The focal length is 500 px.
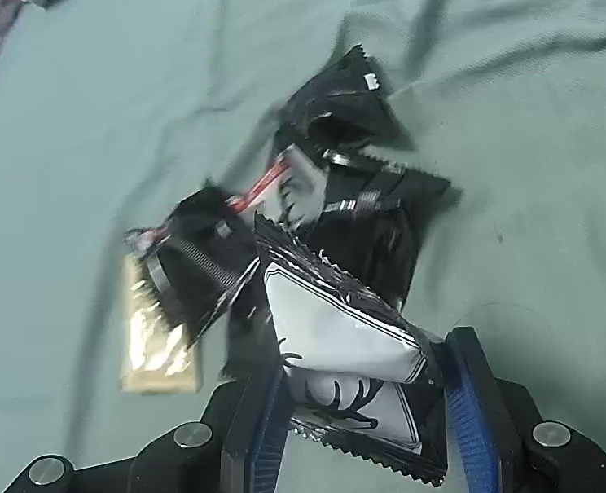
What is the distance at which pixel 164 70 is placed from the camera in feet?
1.168

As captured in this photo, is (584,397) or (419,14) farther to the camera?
(419,14)

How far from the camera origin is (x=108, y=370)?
0.281 meters

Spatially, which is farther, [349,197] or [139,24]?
[139,24]

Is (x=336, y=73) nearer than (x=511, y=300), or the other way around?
(x=511, y=300)

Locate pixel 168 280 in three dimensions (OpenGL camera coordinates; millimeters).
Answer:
(-56, -15, -205)

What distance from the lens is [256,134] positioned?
27.8 centimetres

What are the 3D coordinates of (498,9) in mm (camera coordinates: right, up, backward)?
(99, 122, -224)

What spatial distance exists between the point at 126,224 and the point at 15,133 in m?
0.279

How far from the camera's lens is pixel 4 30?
2.185ft

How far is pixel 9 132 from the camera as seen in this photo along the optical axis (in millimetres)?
487

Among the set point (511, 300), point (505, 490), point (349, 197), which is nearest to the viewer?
point (505, 490)

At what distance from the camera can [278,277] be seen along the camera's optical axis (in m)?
0.116

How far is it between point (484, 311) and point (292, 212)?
8.9 centimetres

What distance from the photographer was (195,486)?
72mm

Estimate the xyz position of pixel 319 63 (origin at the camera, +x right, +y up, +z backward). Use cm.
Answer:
(0.8, 10.4, -27.3)

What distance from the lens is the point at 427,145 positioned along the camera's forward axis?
223 millimetres

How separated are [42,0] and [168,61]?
417 mm

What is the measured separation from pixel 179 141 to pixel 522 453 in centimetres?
28.4

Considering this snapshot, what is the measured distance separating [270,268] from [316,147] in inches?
4.67

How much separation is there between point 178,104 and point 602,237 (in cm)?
27.2

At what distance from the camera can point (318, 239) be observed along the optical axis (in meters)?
0.204

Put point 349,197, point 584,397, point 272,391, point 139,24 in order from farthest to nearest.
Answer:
point 139,24
point 349,197
point 584,397
point 272,391
